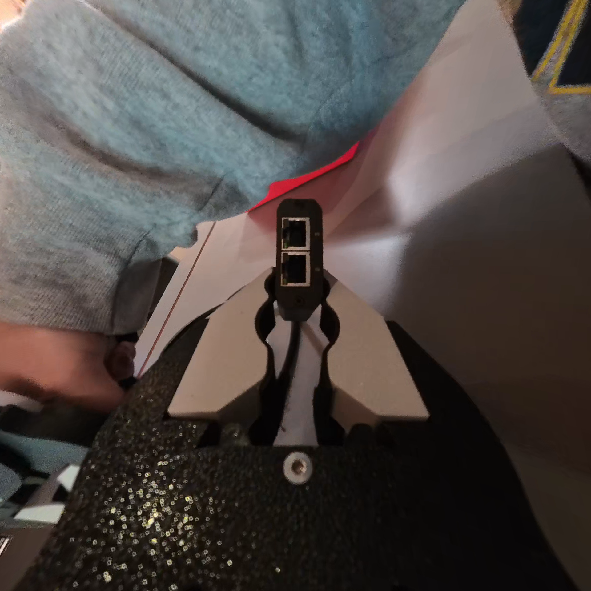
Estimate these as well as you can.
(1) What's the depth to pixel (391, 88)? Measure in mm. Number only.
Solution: 133
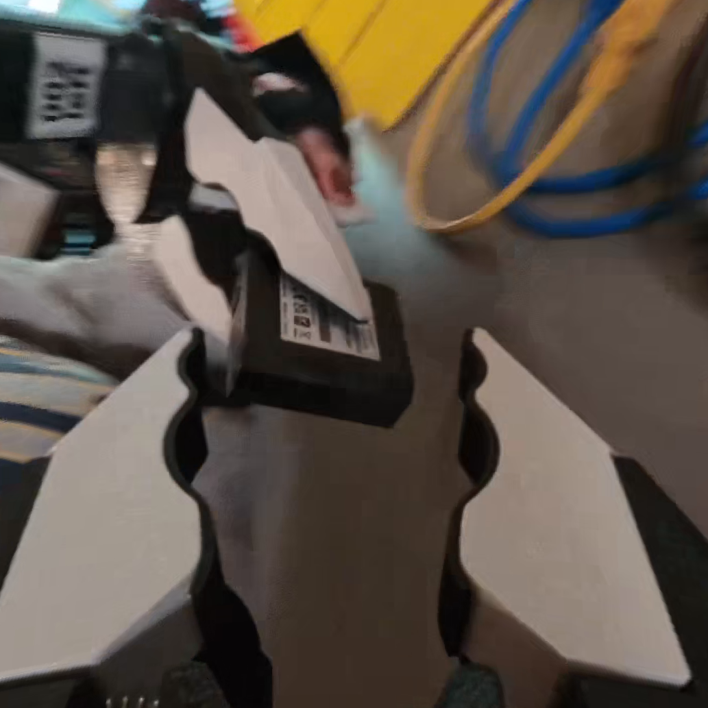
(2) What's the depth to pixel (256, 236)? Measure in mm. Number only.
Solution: 170
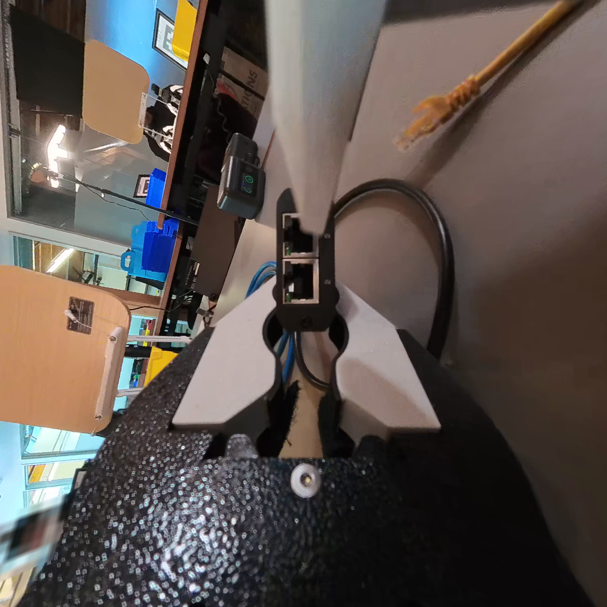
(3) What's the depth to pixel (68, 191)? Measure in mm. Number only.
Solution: 3087
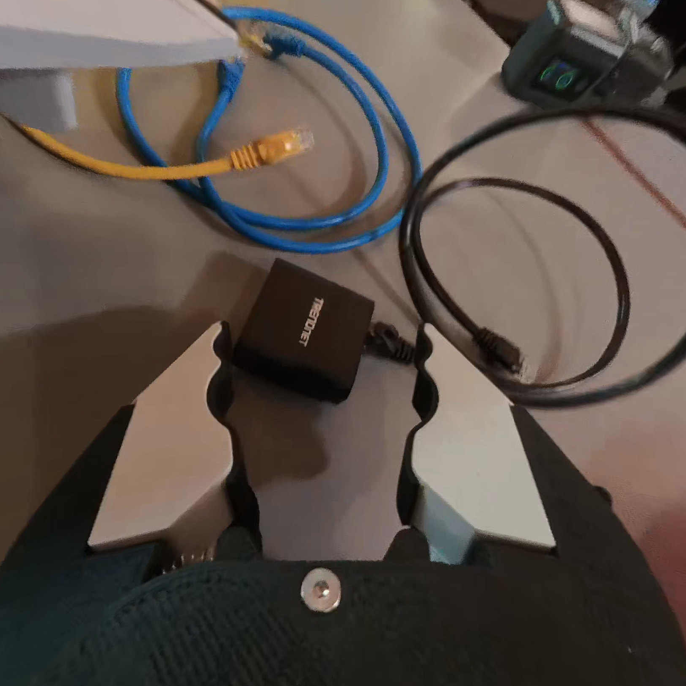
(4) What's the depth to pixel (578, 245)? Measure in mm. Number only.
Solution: 283
